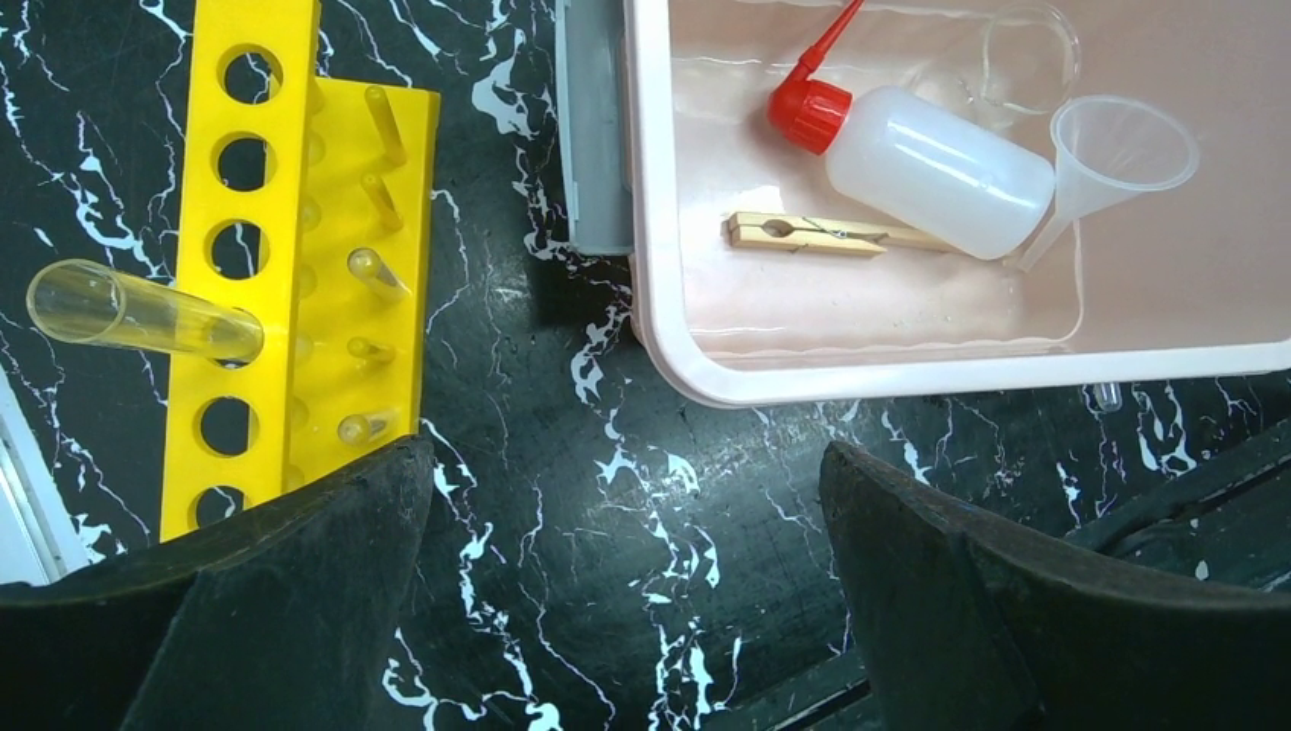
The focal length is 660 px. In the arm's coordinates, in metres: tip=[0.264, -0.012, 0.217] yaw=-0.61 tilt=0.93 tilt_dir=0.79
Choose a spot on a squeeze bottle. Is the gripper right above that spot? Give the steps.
Squeeze bottle: at (937, 168)
Going straight down, the gripper lands at: (542, 418)
Offset right in the image: about 0.194 m
Offset up in the image: about 0.129 m
Image right, in the arm's axes = (cos(yaw), sin(yaw)) = (cos(-0.61), sin(-0.61)) = (0.820, -0.573)
Image up, in the arm's axes = (-sin(yaw), cos(yaw)) = (0.573, 0.820)
Move = offset right * image right + offset up * image up = 0.194 * (0.820, -0.573) + 0.129 * (0.573, 0.820) = (0.233, -0.005) m
New position = tip + move = (0.264, -0.012) + (0.233, -0.005) = (0.497, -0.017) m
Length of the move = sqrt(0.233^2 + (-0.005)^2) = 0.233 m
Lined up (within 0.02 m)? 0.233 >= 0.02, so no
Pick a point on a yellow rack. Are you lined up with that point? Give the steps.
Yellow rack: at (290, 213)
Going straight down, the gripper lands at: (542, 418)
Offset right in the image: about -0.100 m
Offset up in the image: about 0.078 m
Image right, in the arm's axes = (cos(yaw), sin(yaw)) = (cos(-0.61), sin(-0.61)) = (0.820, -0.573)
Image up, in the arm's axes = (-sin(yaw), cos(yaw)) = (0.573, 0.820)
Move = offset right * image right + offset up * image up = -0.100 * (0.820, -0.573) + 0.078 * (0.573, 0.820) = (-0.037, 0.121) m
New position = tip + move = (0.264, -0.012) + (-0.037, 0.121) = (0.227, 0.109) m
Length of the move = sqrt((-0.037)^2 + 0.121^2) = 0.127 m
Lined up (within 0.02 m)? 0.127 >= 0.02, so no
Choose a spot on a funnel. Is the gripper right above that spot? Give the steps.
Funnel: at (1119, 153)
Going straight down, the gripper lands at: (542, 418)
Offset right in the image: about 0.292 m
Offset up in the image: about 0.139 m
Image right, in the arm's axes = (cos(yaw), sin(yaw)) = (cos(-0.61), sin(-0.61)) = (0.820, -0.573)
Image up, in the arm's axes = (-sin(yaw), cos(yaw)) = (0.573, 0.820)
Move = offset right * image right + offset up * image up = 0.292 * (0.820, -0.573) + 0.139 * (0.573, 0.820) = (0.319, -0.053) m
New position = tip + move = (0.264, -0.012) + (0.319, -0.053) = (0.583, -0.065) m
Length of the move = sqrt(0.319^2 + (-0.053)^2) = 0.323 m
Lined up (within 0.02 m)? 0.323 >= 0.02, so no
